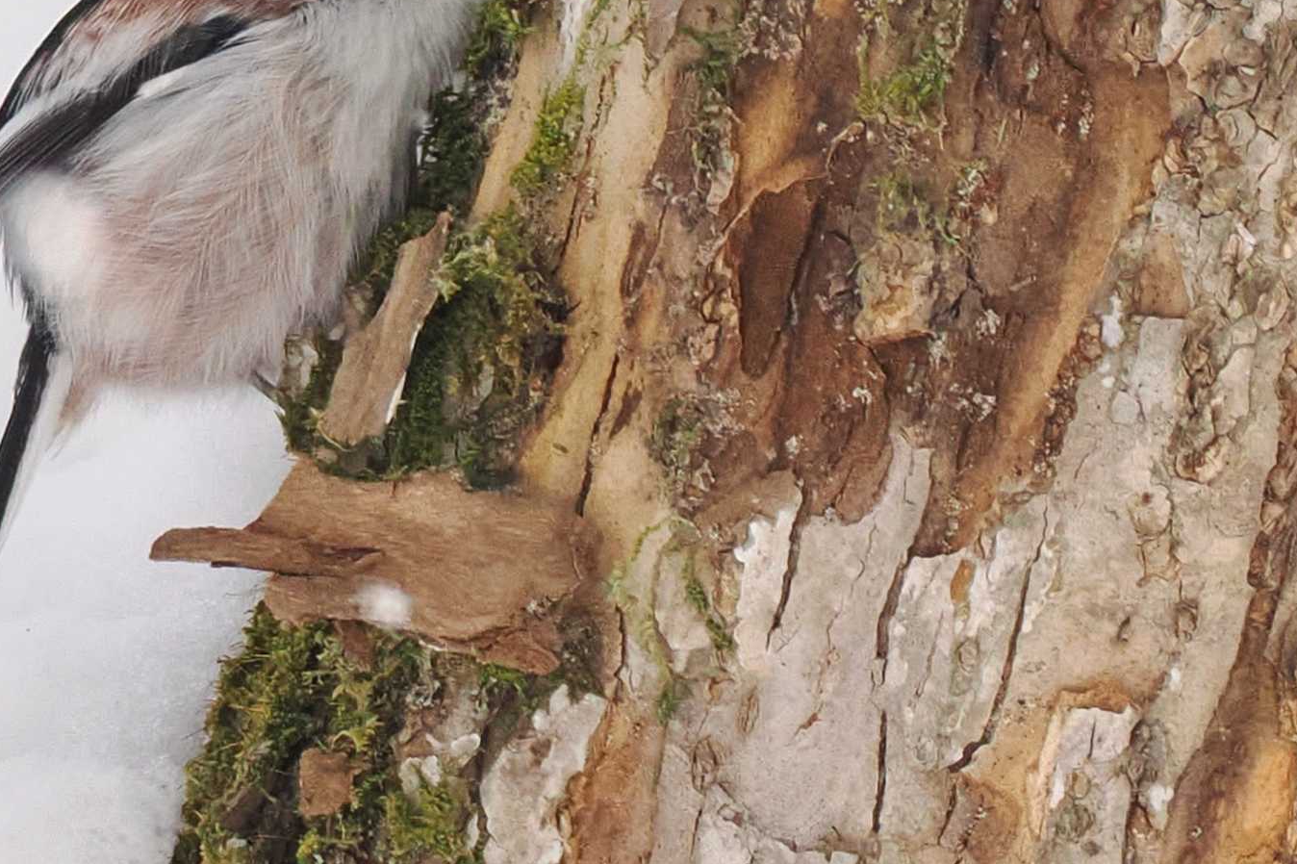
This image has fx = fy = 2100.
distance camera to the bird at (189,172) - 241 mm
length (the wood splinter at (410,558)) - 42 mm
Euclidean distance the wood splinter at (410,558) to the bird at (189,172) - 63 mm
